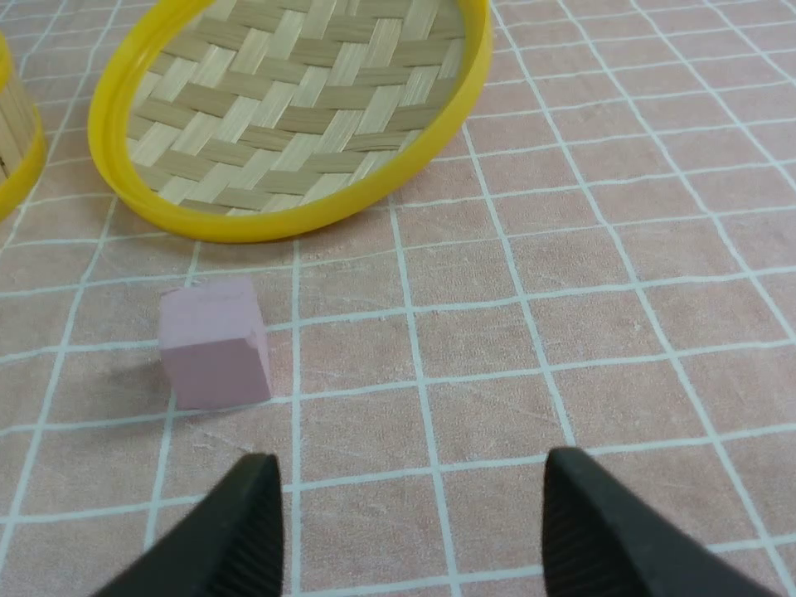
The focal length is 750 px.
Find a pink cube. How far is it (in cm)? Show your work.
Position in the image: (214, 337)
Edges: (203, 284), (223, 407)
Span in pixels = sqrt((223 - 203)**2 + (407 - 284)**2) = 125 px
True span ~ 4.8 cm
Distance = focal length * true span / span in pixels = 750 * 4.8 / 125 = 28.8 cm
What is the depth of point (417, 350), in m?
0.304
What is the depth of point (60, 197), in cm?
40.9
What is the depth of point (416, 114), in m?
0.376
